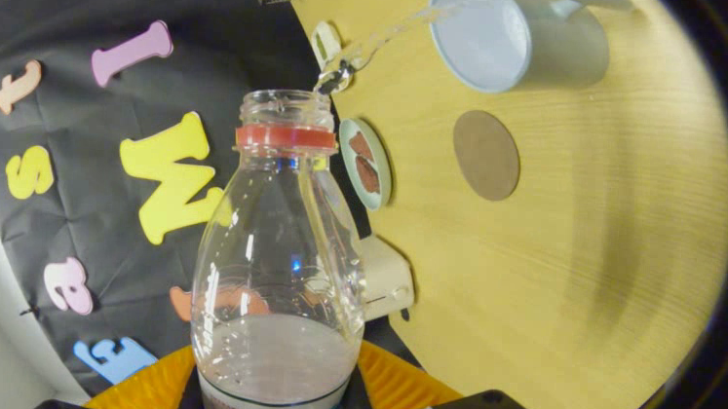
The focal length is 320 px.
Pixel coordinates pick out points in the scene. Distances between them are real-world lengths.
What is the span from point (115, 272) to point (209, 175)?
0.51 meters

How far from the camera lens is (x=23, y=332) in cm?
75.9

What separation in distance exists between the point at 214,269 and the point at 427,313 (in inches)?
22.67

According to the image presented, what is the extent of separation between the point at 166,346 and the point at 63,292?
0.48 metres

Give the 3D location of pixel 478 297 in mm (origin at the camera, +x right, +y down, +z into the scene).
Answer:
(155, 130, 378)

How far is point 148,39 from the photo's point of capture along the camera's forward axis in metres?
0.69

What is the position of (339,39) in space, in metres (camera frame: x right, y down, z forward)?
(-0.022, -0.349, 0.520)

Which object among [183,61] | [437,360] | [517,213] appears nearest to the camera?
[517,213]

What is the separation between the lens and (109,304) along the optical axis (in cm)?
79.2

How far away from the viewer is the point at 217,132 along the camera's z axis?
0.78m

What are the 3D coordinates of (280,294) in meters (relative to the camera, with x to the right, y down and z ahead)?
(-0.022, 0.029, 0.083)

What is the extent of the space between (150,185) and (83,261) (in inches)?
17.26

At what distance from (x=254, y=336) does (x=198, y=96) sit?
0.88 meters

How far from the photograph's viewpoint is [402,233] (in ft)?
2.07

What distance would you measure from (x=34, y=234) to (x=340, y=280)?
52.28 inches

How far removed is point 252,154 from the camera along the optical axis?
8.9 centimetres

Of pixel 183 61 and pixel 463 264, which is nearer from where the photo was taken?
pixel 463 264

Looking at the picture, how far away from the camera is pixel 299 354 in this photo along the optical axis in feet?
0.28

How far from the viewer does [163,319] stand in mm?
832

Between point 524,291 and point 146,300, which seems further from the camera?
point 146,300

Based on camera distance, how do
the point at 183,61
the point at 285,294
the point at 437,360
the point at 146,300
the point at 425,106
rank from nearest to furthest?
1. the point at 285,294
2. the point at 425,106
3. the point at 437,360
4. the point at 183,61
5. the point at 146,300

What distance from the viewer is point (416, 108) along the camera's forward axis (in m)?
0.39

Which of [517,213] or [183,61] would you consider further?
[183,61]
